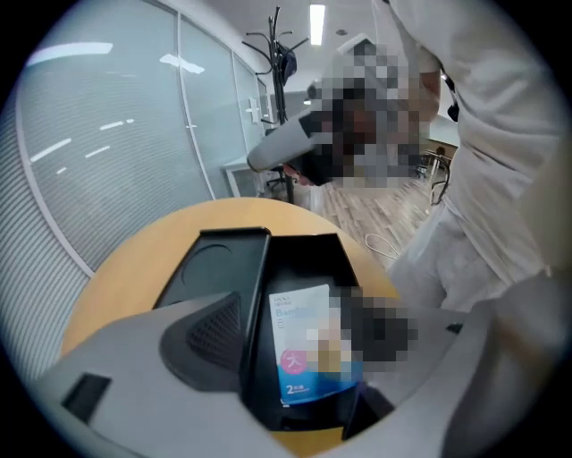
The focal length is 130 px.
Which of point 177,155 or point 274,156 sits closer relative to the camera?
point 274,156

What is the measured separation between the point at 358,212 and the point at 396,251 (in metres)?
0.749

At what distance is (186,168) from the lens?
868 mm

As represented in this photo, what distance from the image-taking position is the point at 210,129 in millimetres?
1057

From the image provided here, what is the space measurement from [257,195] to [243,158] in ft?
2.865

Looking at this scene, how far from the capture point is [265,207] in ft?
1.496

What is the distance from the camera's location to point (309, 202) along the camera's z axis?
6.816 feet

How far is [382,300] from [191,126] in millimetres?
1504

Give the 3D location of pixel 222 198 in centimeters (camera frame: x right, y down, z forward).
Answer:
(-72.8, -33.0, 136.8)

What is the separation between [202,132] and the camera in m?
0.963

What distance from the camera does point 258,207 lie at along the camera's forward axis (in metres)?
0.461

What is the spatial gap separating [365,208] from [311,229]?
1.782m

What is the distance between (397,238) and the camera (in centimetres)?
124.2

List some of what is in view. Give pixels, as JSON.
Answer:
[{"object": "open box", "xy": [304, 255]}]

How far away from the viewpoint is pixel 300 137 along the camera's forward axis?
0.390 ft

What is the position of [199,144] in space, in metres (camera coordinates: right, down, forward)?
(-0.790, -0.747, 0.957)

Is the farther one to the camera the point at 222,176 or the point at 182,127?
the point at 222,176
